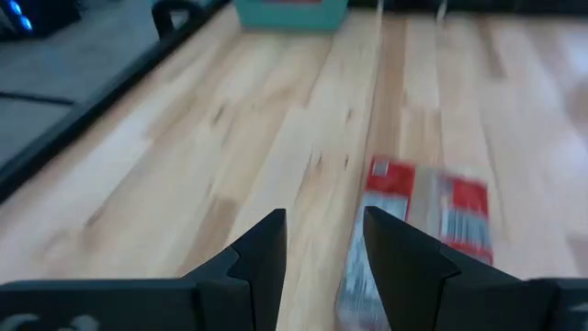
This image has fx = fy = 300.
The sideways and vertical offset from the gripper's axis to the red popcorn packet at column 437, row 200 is 11 cm to the right and 5 cm down.
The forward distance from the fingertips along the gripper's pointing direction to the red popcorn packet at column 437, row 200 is 12 cm.
